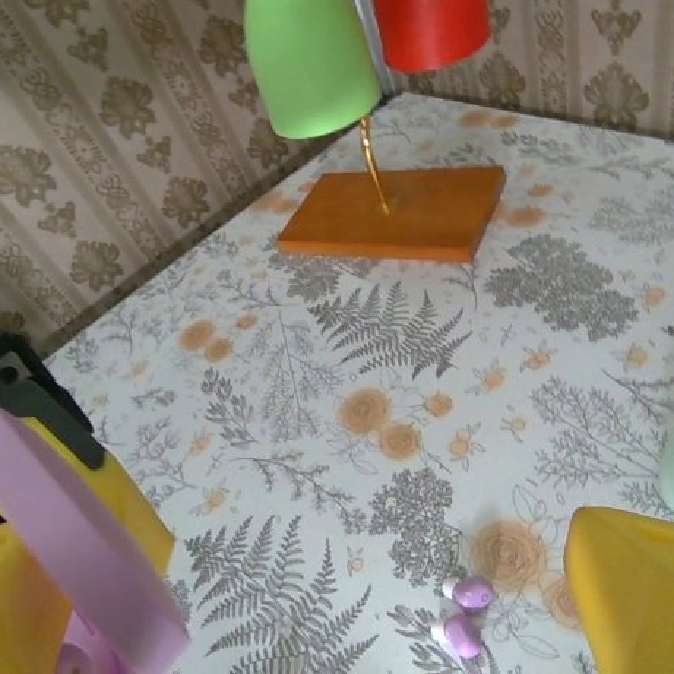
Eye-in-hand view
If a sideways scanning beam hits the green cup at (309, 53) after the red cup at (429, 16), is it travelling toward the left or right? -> Left.
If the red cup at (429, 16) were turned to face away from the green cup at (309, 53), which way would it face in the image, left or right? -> Right.
